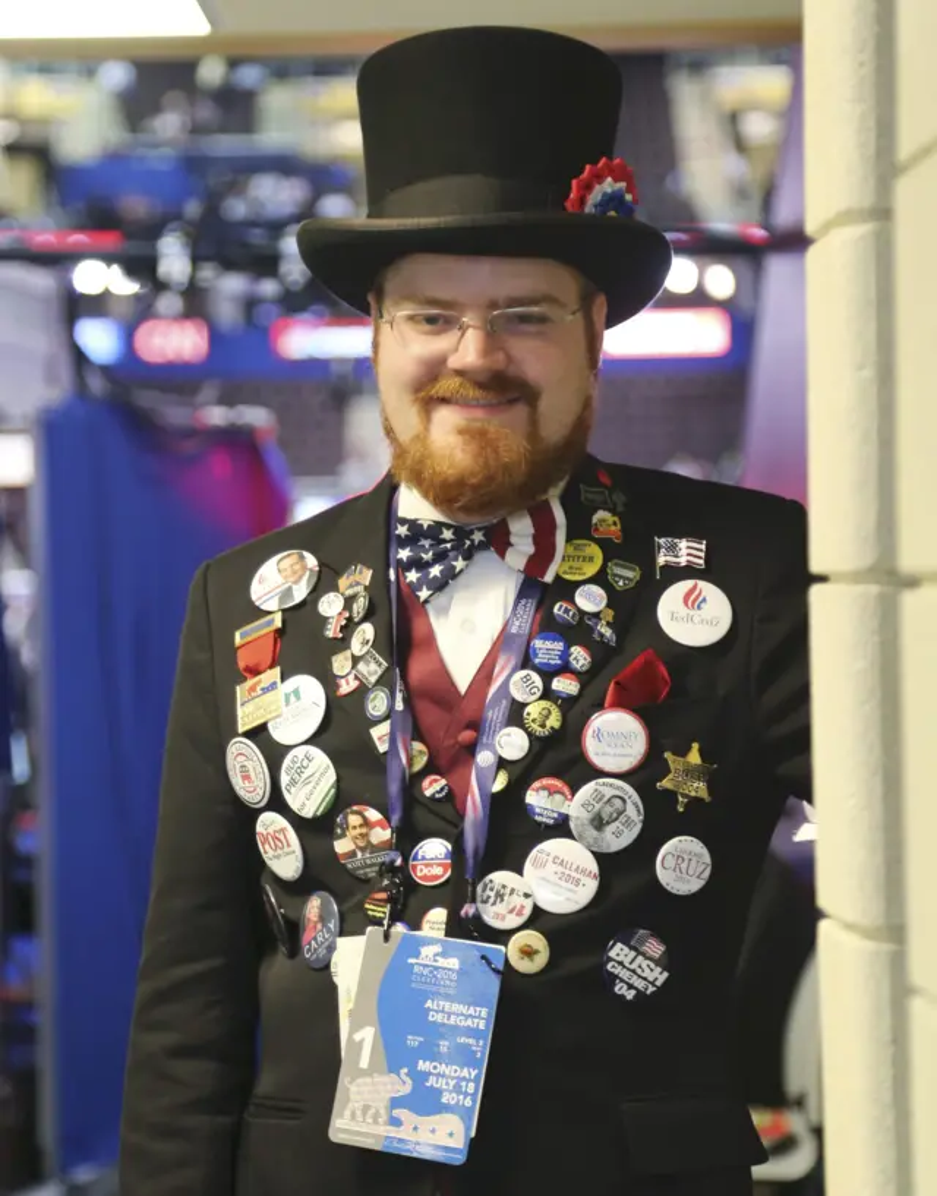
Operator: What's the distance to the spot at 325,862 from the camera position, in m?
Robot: 1.49 m
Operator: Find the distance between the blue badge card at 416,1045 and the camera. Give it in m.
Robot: 1.42 m
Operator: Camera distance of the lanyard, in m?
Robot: 1.45 m
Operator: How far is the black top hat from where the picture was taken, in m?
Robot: 1.51 m
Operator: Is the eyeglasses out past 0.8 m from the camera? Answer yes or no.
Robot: yes
